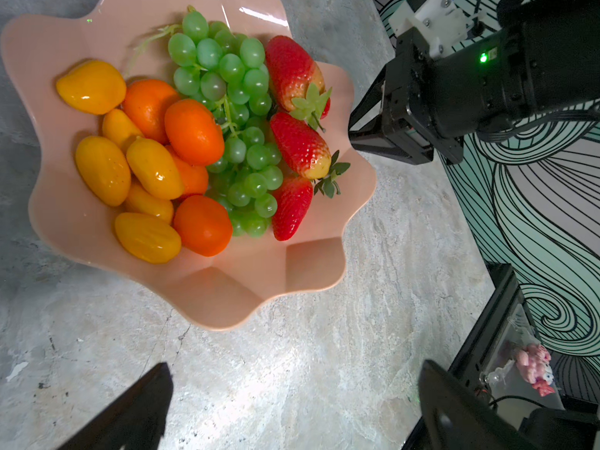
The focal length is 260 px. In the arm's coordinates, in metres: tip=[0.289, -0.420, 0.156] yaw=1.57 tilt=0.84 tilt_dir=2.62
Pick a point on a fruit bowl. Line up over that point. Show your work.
Fruit bowl: at (218, 288)
Spot straight below the gripper: (213, 326)
Gap right in the picture ≈ -0.008 m
Gap up in the picture ≈ 0.029 m
Picture right, in the arm's axes = (cos(yaw), sin(yaw)) = (cos(1.57), sin(1.57)) = (0.001, 1.000)
Picture up, in the arm's axes = (-sin(yaw), cos(yaw)) = (-1.000, 0.001)
Move = gap right · picture right + gap up · picture up = -0.008 · (0.001, 1.000) + 0.029 · (-1.000, 0.001) = (-0.029, -0.008) m
New position = tip + move = (0.289, -0.420) + (-0.029, -0.008) = (0.260, -0.428) m
Distance to move = √((-0.029)² + (-0.008)²) = 0.030 m
Already lined up (within 0.02 m)? 0.030 ≥ 0.02, so no
